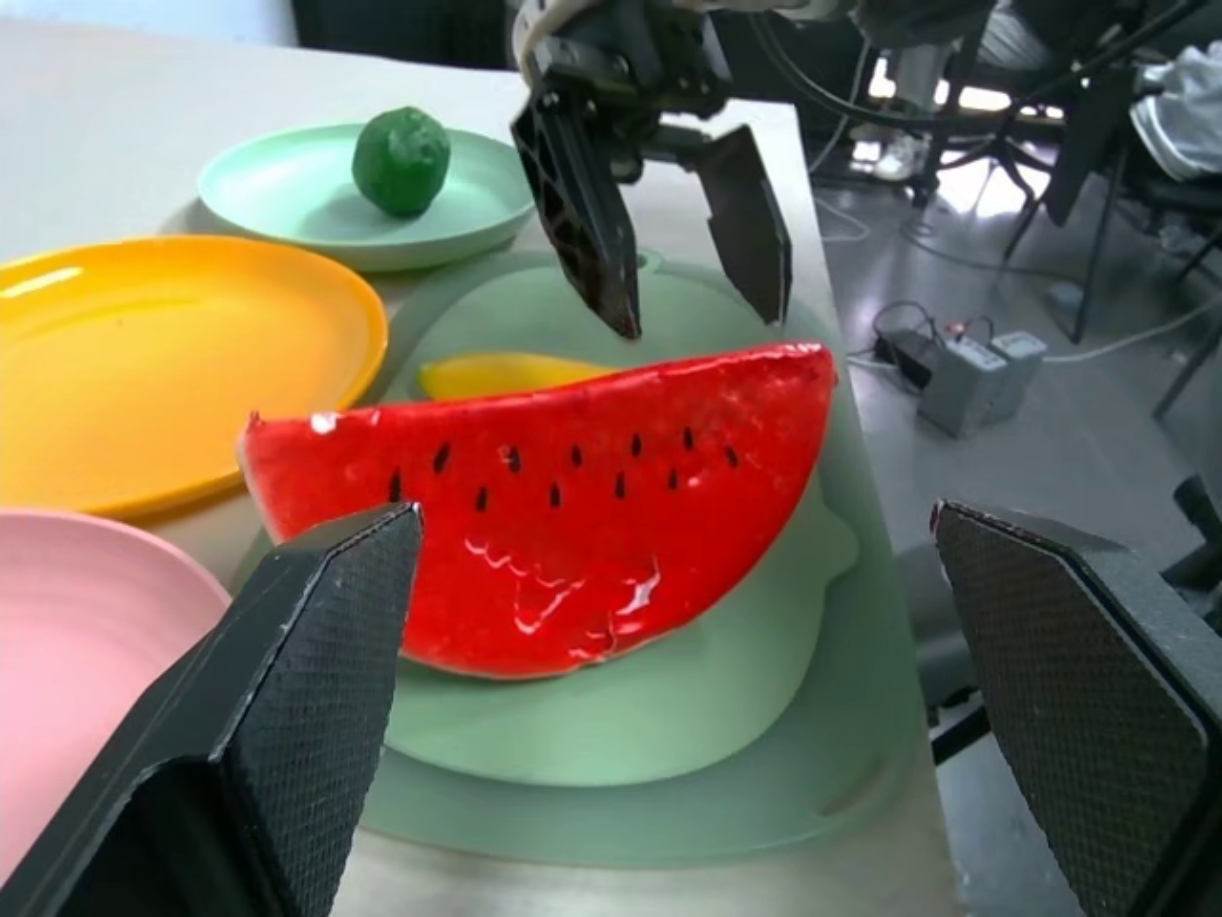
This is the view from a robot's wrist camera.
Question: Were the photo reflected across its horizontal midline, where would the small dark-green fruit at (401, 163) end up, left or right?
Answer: left

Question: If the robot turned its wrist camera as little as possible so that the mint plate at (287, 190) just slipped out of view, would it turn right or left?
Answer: right

